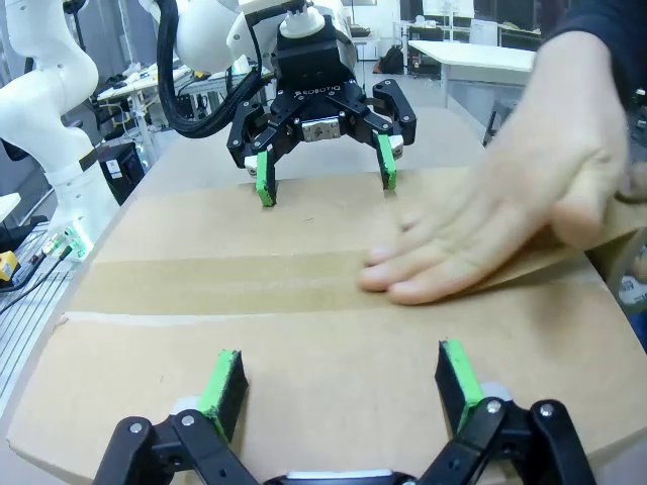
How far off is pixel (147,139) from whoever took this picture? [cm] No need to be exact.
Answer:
I'd say 200 centimeters.
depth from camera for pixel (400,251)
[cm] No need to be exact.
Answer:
Close to 20 centimeters.
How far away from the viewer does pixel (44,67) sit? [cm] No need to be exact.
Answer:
About 46 centimeters.
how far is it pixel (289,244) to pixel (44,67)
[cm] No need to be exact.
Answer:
63 centimeters
